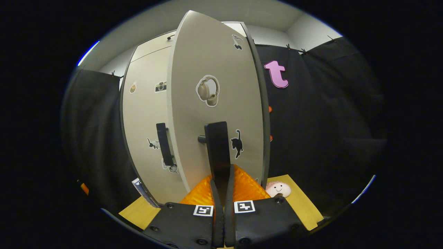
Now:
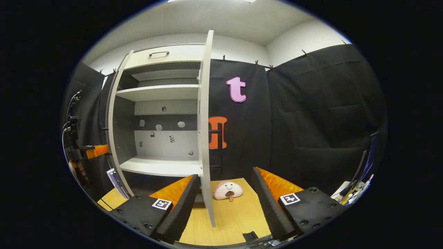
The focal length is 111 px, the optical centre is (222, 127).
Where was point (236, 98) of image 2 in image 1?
[278, 84]
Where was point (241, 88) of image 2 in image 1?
[281, 72]
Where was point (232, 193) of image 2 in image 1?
[280, 194]
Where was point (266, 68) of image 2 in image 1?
[300, 52]
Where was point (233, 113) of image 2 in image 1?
[278, 101]
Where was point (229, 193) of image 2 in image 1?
[278, 195]
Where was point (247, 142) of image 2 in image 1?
[294, 134]
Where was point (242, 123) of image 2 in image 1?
[288, 112]
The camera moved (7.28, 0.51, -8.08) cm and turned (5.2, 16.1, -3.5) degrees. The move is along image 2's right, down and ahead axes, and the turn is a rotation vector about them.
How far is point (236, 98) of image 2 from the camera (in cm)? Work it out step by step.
In image 1: (278, 84)
Lens distortion: too large to triangulate
Estimated depth ~ 63.0 cm
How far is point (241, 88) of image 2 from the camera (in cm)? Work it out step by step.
In image 1: (281, 72)
Lens distortion: too large to triangulate
Estimated depth ~ 64.2 cm
